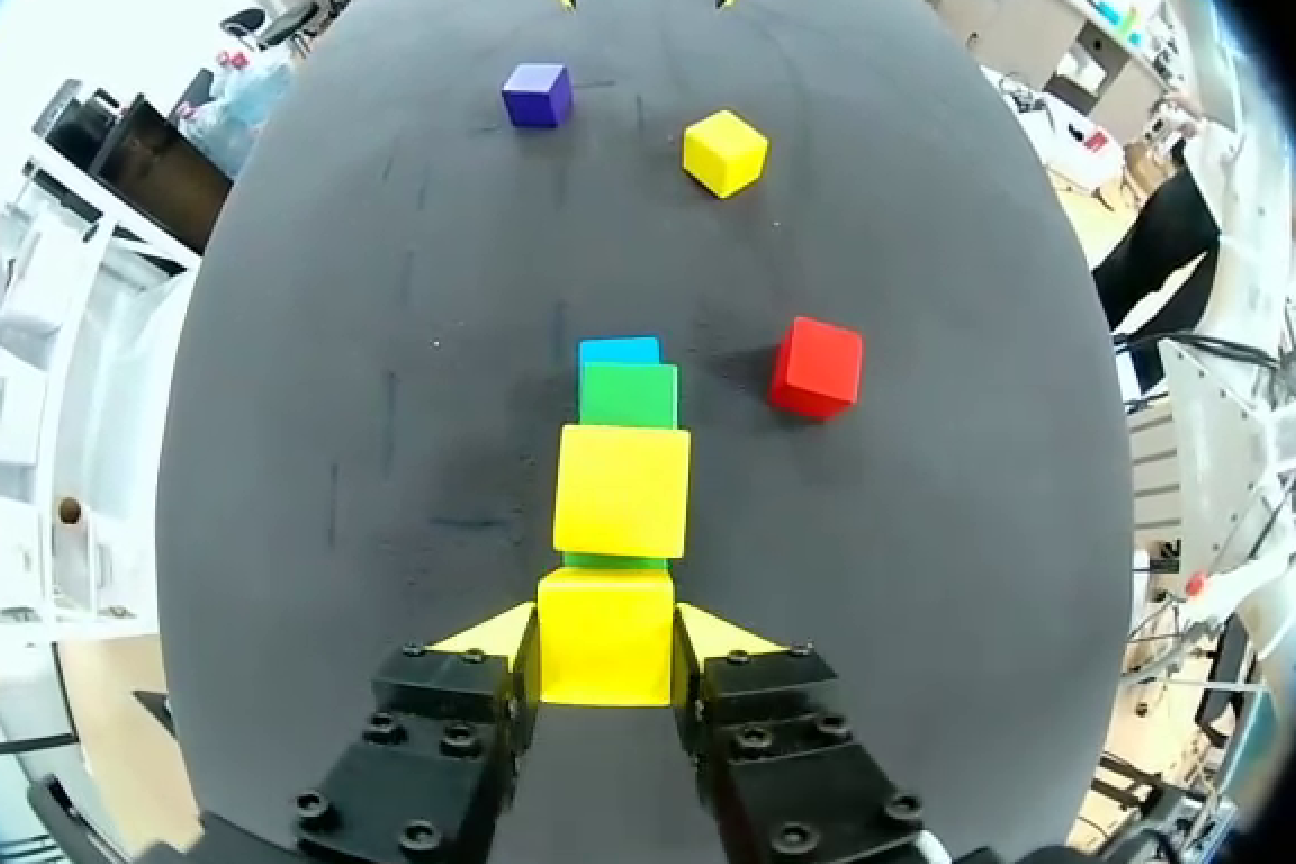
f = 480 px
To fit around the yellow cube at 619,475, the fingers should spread 3.0 cm.
